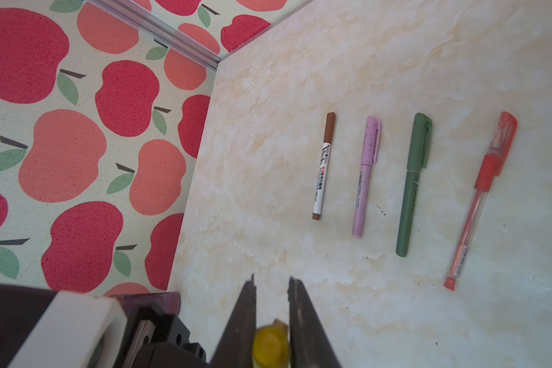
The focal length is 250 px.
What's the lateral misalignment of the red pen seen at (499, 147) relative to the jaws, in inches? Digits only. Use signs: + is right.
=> 7.7
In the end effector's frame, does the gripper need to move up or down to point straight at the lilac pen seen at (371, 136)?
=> down
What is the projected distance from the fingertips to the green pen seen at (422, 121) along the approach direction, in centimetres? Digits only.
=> 18.5
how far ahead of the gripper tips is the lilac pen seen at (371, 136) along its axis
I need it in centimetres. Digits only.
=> 21.4
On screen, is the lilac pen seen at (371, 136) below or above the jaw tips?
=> above
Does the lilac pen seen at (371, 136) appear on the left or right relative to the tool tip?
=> right
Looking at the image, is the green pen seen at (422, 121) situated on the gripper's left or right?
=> right
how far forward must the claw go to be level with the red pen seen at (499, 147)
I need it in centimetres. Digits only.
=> 12.9
